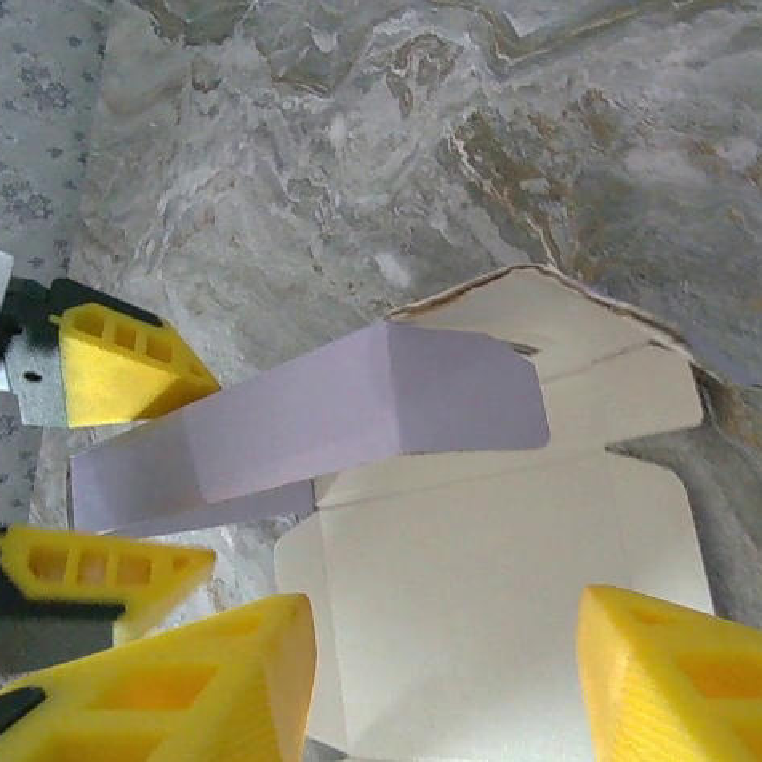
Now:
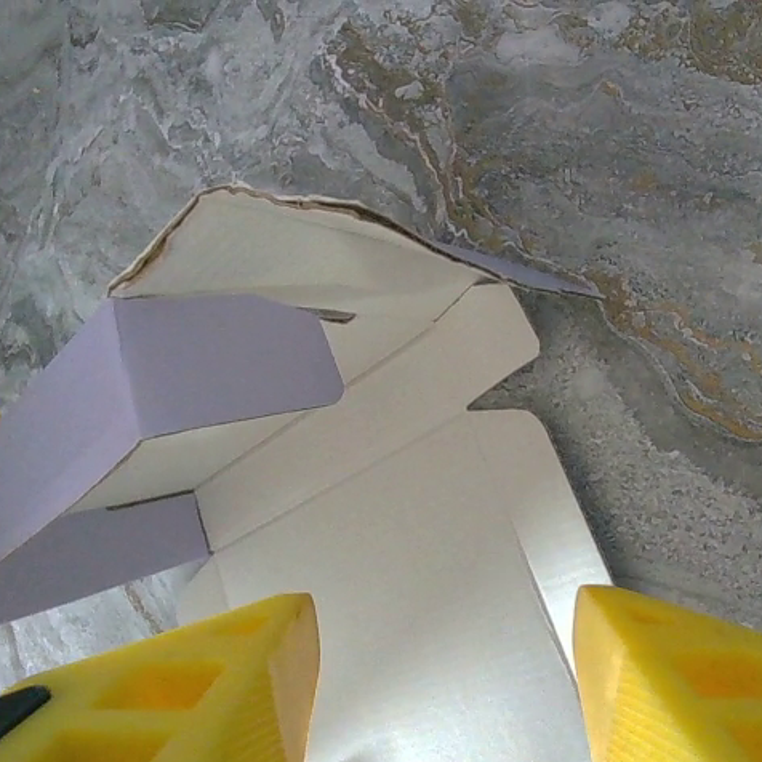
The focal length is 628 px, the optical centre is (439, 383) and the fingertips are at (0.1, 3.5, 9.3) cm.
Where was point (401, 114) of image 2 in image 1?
[525, 205]
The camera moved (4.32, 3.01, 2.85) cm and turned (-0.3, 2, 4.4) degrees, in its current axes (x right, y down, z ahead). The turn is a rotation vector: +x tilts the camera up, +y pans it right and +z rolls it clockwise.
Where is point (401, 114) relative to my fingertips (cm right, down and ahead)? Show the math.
Same point in image 1: (525, 205)
Lens distortion: small
Corrected for the turn = (525, 205) rotated by (0.3, -2, -4.4) degrees = (489, 197)
Disparity in x = 489 - 401 = 88 px
Pixels from centre = 489 - 439 = 50 px
Depth = (focal length * move right - pixels from centre * move ahead) / disparity = (628 * 4.32 - 50 * 2.85) / 88 = (2712.96 - 142.5) / 88 = 2570.46 / 88 = 29.2 cm
Right of the camera = (x - centre x) * depth / focal length = (401 - 439) * 29.2 / 628 = -1.8 cm
Down from the camera = (y - centre y) * depth / focal length = (114 - 383) * 29.2 / 628 = -12.5 cm
From the fingertips = (right, down, depth) - fingertips = (-1.8, -12.5, 29.2) - (0.1, 3.5, 9.3) = (-1.9, -16.0, 19.9) cm
Between the fingers? no
